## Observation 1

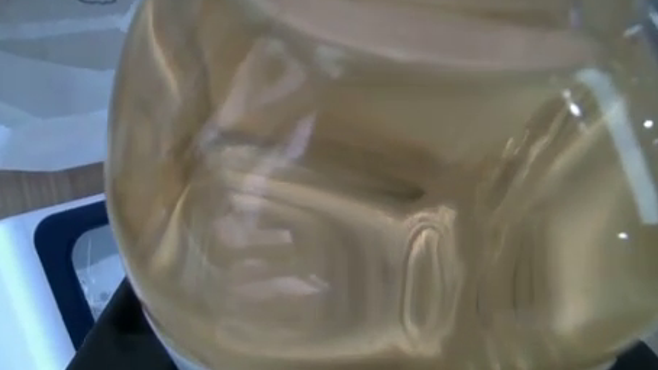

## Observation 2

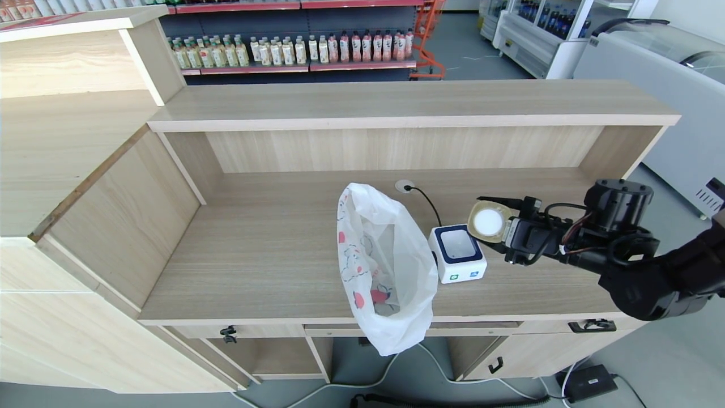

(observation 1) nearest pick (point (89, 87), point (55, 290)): point (55, 290)
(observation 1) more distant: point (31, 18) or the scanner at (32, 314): point (31, 18)
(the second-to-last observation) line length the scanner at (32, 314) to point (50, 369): 2.3 cm
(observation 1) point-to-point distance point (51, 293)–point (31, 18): 18.0 cm
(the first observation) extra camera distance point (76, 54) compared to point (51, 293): 10.4 cm
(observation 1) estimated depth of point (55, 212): 19.2 cm
